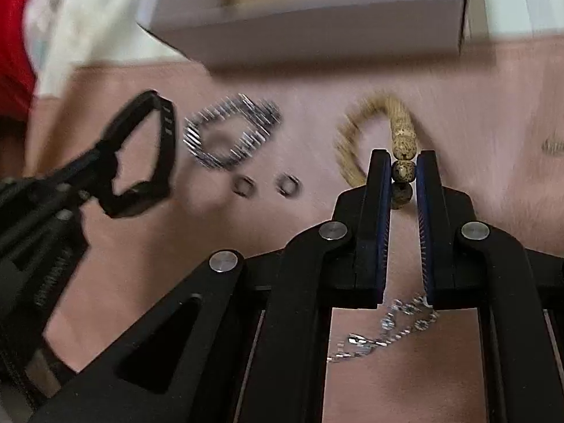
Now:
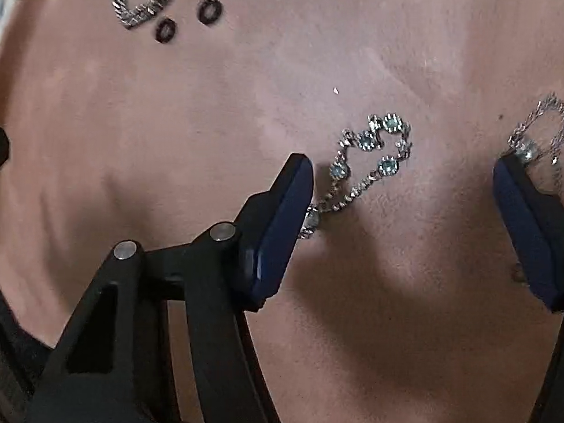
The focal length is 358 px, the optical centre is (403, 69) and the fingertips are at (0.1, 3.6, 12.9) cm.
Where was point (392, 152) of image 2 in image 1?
[426, 318]
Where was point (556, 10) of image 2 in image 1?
[560, 233]
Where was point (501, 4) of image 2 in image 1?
[520, 232]
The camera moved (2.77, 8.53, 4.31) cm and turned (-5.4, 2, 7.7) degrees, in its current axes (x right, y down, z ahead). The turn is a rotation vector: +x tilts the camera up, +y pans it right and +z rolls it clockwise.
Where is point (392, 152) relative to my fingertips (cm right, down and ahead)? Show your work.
In image 1: (426, 318)
Lens distortion: too large to triangulate
Depth: about 12.8 cm
Right of the camera = (x - centre x) * depth / focal length = (392 - 403) * 12.8 / 358 = -0.4 cm
Down from the camera = (y - centre y) * depth / focal length = (152 - 69) * 12.8 / 358 = 3.0 cm
From the fingertips = (right, down, depth) - fingertips = (-0.4, 3.0, 12.8) - (0.1, 3.6, 12.9) = (-0.5, -0.6, -0.1) cm
Between the fingers? yes
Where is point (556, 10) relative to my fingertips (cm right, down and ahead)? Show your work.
In image 1: (560, 233)
Lens distortion: too large to triangulate
Depth: about 13.4 cm
Right of the camera: about 6.2 cm
Down from the camera: about -2.4 cm
From the fingertips = (right, down, depth) - fingertips = (6.2, -2.4, 13.4) - (0.1, 3.6, 12.9) = (6.1, -6.0, 0.5) cm
Between the fingers? no
